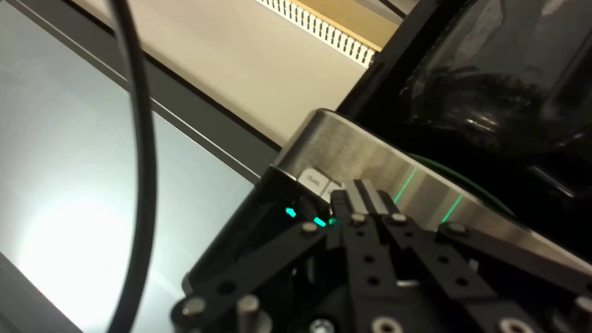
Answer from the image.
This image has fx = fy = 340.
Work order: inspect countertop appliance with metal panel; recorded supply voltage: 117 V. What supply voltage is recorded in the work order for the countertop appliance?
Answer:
The recorded supply voltage is 117 V.
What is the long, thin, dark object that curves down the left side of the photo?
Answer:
A cable.
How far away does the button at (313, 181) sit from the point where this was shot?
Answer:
18.5 centimeters
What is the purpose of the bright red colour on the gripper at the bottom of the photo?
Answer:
The gripper is black, not red.
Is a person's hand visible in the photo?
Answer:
No, there is no person's hand in view.
